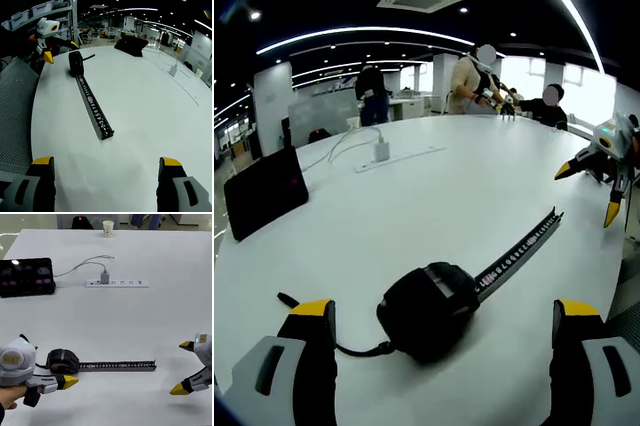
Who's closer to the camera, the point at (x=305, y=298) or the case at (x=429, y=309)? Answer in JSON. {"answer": "case at (x=429, y=309)"}
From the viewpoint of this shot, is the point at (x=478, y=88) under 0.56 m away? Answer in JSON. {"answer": false}
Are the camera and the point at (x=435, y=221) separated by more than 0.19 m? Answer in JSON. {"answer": true}
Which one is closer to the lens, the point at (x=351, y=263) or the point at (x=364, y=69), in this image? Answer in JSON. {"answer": "point at (x=351, y=263)"}
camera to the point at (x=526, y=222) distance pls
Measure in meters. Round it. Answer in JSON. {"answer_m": 0.30}
